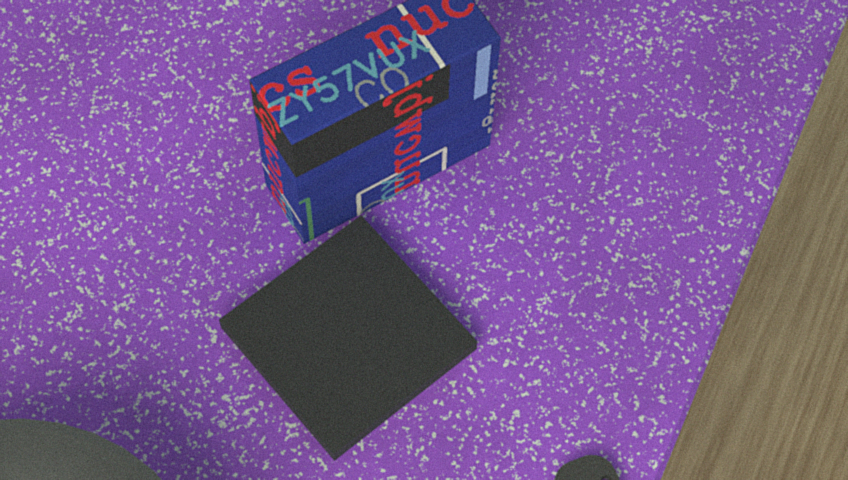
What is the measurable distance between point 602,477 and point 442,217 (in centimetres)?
11.4

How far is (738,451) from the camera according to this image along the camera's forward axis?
1211 mm

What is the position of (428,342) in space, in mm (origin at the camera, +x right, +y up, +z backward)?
(2, -36, -574)

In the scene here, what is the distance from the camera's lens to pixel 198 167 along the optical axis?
0.612m

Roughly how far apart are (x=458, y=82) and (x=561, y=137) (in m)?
0.073

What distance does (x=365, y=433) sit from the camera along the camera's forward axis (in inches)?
22.19

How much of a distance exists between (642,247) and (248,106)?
0.517ft

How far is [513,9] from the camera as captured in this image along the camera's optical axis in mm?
645

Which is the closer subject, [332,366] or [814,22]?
[332,366]

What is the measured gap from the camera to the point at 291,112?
0.536m

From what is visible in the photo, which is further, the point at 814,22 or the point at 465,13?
the point at 814,22

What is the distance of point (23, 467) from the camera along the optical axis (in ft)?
1.760

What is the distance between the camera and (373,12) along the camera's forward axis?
25.33 inches

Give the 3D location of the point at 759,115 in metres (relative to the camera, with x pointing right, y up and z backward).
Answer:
(0.128, 0.047, -0.625)

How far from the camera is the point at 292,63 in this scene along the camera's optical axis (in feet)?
1.785

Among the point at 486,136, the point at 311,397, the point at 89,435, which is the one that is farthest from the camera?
the point at 486,136

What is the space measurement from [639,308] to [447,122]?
0.096m

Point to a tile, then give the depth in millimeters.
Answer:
(348, 336), 575 millimeters
